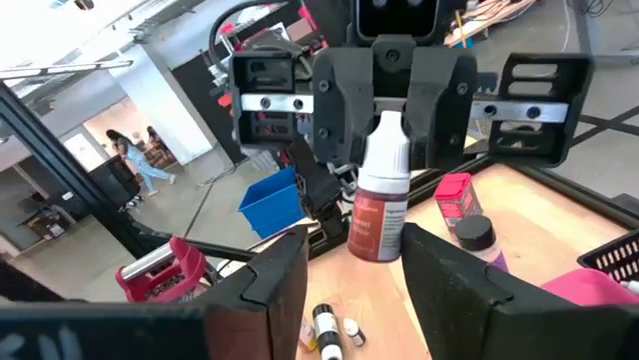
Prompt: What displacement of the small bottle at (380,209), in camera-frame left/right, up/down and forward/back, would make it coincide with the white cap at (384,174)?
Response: right: 0.001 meters, up: 0.011 meters and forward: 0.000 meters

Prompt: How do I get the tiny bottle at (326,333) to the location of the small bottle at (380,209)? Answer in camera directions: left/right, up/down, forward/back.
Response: right: 0.010 meters, up: 0.212 meters and back: 0.367 meters

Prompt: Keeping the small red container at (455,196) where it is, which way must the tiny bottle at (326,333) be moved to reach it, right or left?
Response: right

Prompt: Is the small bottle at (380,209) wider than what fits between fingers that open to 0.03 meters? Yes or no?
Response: no

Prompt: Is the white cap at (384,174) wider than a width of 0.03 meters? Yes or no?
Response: no

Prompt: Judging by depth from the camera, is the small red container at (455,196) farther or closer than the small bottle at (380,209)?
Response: farther

